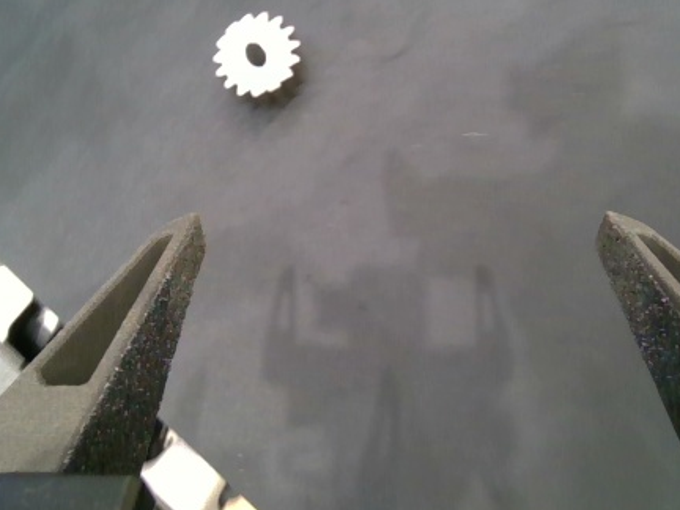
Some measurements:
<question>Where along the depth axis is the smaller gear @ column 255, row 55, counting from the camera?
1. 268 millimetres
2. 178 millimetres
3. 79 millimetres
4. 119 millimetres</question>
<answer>1</answer>
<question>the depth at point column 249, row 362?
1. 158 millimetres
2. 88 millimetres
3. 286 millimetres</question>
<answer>3</answer>
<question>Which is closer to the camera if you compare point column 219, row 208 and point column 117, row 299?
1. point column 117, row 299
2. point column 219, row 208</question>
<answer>1</answer>
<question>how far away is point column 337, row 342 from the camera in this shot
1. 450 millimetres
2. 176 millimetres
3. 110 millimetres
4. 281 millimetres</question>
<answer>4</answer>
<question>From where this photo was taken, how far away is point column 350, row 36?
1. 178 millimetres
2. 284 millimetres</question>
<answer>2</answer>
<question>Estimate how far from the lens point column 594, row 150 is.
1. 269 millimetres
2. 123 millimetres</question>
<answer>1</answer>
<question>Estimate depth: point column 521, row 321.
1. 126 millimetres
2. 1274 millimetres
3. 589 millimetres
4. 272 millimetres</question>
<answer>4</answer>
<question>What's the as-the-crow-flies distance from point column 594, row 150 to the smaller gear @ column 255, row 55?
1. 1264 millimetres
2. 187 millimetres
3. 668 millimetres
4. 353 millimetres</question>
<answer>2</answer>
